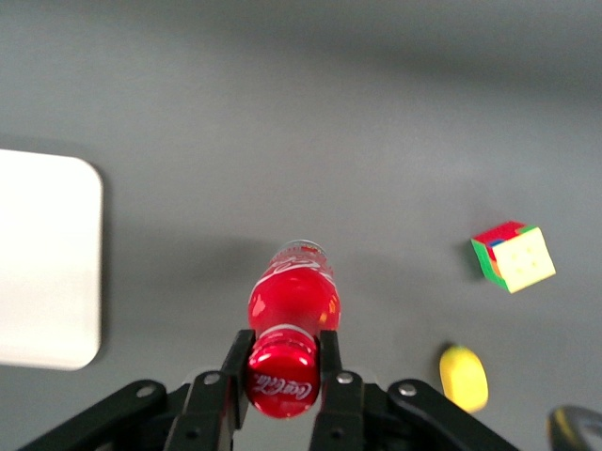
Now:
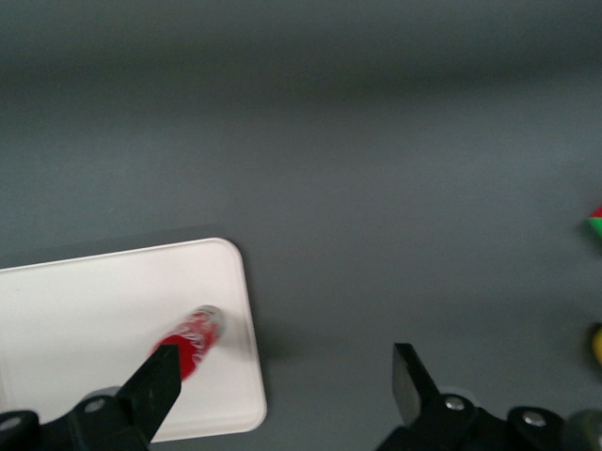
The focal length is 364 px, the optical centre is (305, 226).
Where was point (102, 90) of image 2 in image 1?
out of view
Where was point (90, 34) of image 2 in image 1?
out of view
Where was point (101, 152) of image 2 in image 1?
out of view
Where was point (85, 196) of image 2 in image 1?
out of view
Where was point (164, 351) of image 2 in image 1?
on the gripper
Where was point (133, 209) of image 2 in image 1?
out of view
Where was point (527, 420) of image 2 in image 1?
on the gripper
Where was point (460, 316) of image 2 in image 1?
hidden
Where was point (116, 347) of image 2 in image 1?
out of view
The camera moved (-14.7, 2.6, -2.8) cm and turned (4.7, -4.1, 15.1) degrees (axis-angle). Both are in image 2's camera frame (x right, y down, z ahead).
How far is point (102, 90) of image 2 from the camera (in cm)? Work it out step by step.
Same point in image 1: out of view, so can't triangulate
Depth by eye ~ 43.4 cm
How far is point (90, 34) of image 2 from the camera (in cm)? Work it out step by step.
Same point in image 1: out of view, so can't triangulate
Depth by eye ~ 43.0 cm
